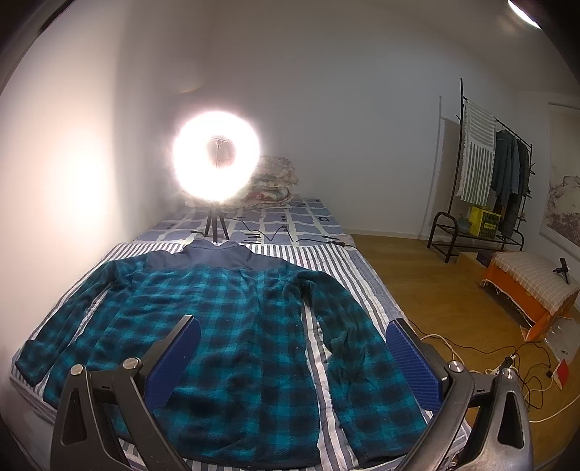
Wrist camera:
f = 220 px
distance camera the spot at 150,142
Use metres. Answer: Approx. 1.017 m.
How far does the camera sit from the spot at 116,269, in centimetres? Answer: Approx. 51.2 cm.
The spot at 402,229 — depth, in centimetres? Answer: Approx. 217.2 cm.
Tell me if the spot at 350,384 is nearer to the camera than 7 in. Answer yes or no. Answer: No.
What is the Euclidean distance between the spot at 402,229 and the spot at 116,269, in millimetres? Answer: Approx. 2386 mm.
